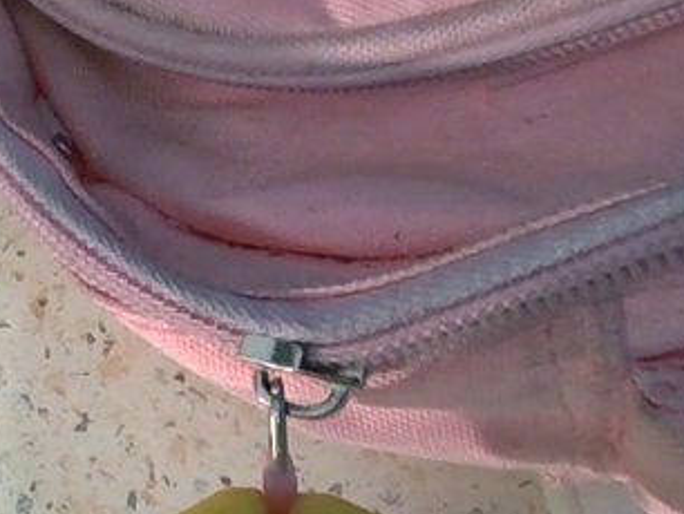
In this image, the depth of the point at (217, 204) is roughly 12.7 cm.
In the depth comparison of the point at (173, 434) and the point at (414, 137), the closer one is the point at (414, 137).
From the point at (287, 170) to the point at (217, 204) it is 1.1 cm.
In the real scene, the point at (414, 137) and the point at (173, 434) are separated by 7.1 cm, point to point.
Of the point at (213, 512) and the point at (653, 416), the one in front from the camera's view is the point at (213, 512).
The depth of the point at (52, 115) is 12.9 cm.
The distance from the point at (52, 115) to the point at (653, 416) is 9.6 cm.
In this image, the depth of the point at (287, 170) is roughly 12.7 cm.
